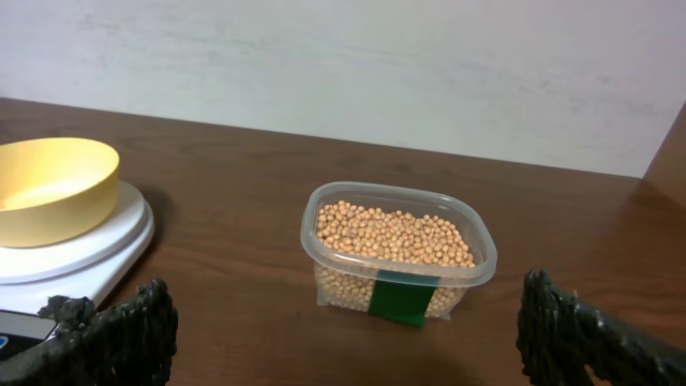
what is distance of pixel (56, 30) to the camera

53.4 centimeters

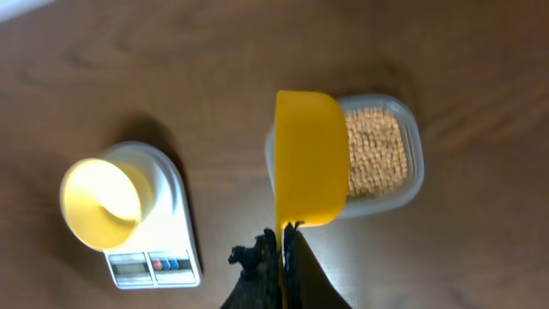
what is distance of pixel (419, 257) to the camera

35.5 centimeters

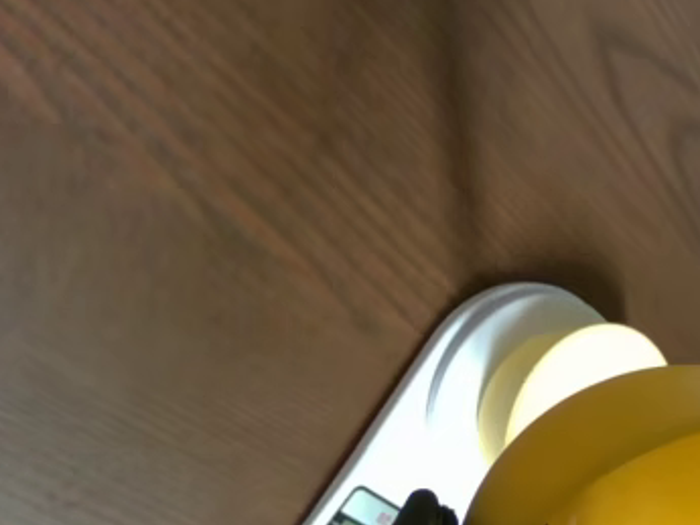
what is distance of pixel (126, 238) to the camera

31.9 centimeters

